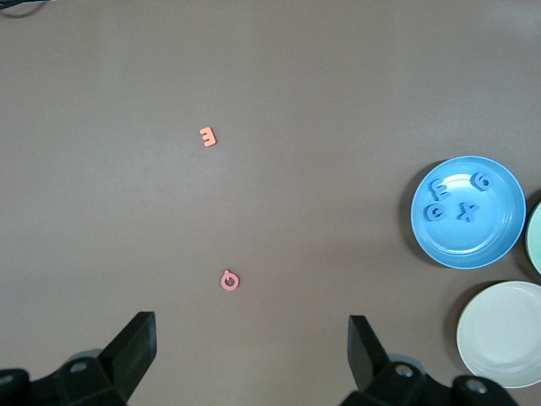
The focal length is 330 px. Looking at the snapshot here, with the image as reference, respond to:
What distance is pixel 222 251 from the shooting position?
2.002ft

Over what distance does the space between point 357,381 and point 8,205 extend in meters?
0.725

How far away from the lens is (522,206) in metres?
0.562

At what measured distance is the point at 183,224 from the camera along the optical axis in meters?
0.609

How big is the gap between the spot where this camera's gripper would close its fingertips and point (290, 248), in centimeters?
44.4

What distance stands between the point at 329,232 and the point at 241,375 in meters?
0.324

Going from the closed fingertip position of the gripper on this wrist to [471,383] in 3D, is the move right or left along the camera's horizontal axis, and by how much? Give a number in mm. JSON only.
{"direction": "right", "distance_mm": 69}

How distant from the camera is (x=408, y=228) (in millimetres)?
597

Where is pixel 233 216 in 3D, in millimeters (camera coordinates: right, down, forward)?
(-73, 17, 605)

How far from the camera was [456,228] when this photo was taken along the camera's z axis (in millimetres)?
589

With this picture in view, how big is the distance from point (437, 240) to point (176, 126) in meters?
0.517

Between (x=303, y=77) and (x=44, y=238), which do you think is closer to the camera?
(x=303, y=77)

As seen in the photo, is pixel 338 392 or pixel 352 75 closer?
pixel 352 75

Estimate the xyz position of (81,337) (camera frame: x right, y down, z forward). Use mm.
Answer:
(-373, 254, 632)

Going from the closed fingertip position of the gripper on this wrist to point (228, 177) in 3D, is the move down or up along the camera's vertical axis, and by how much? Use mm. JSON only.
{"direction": "up", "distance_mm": 116}

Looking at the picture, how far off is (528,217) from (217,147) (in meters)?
0.578

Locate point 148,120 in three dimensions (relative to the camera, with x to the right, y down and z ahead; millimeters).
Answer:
(-228, -157, 595)

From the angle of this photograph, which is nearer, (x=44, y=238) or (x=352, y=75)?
(x=352, y=75)

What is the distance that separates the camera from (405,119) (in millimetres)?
582

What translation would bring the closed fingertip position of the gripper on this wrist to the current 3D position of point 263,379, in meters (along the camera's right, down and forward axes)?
(-0.009, 0.270, 0.463)

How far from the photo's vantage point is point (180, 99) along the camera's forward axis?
0.591 meters

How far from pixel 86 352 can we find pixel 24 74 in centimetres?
53.7

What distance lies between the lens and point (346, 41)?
57.4 centimetres

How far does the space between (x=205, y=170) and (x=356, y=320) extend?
497mm

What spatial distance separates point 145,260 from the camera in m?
0.616
